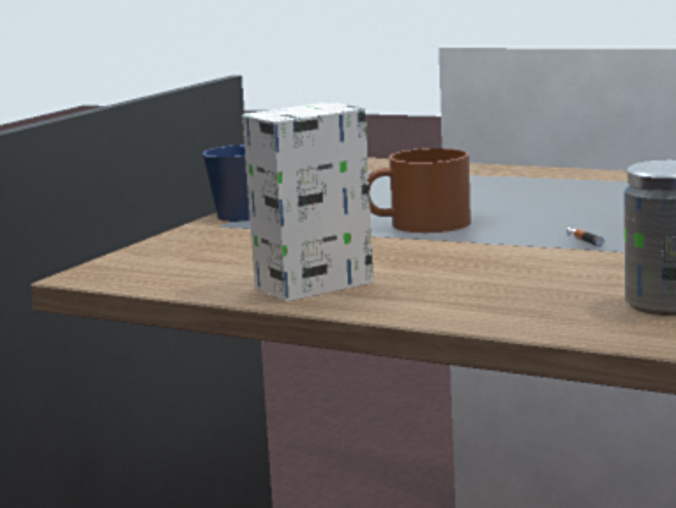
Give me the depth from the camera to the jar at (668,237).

~1.17 metres

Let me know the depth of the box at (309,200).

~1.29 metres

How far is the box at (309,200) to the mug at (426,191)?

~0.26 metres

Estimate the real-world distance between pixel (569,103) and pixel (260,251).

~0.95 metres

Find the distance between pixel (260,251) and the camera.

~1.33 metres

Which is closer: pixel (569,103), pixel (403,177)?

Pixel (403,177)

